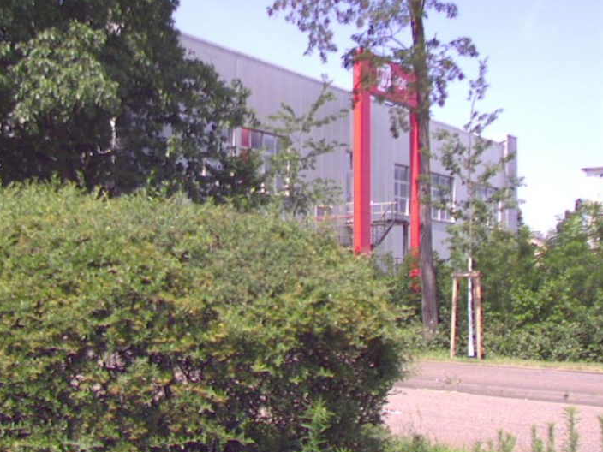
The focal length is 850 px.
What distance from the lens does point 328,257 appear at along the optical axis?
187 inches

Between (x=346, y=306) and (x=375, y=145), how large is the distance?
47724mm

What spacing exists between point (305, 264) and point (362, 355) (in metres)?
0.58

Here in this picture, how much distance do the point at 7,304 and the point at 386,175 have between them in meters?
49.1

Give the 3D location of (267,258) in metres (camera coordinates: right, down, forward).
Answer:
(-0.19, 0.17, 4.55)

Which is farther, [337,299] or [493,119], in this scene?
[493,119]

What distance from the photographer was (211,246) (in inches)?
182

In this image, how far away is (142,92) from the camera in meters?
25.1

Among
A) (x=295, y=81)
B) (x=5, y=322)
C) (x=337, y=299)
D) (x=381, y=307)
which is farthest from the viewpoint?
(x=295, y=81)

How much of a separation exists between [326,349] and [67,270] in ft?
4.55

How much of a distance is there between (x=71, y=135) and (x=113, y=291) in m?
18.8

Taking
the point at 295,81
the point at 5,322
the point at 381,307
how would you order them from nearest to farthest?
the point at 5,322 < the point at 381,307 < the point at 295,81

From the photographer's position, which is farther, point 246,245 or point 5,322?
point 246,245

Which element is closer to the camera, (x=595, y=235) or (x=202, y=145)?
(x=202, y=145)

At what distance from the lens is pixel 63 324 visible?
3.98 metres

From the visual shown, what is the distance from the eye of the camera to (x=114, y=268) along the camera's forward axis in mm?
4300

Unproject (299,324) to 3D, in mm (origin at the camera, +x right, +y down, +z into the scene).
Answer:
(-18, 464, 4167)

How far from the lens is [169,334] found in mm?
4150

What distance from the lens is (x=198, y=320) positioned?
4300 mm

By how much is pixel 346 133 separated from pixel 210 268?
147 ft

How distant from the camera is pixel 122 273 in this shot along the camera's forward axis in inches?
165

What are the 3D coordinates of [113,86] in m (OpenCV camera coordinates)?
(-4.19, -3.01, 18.67)

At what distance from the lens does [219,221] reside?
5.01 m
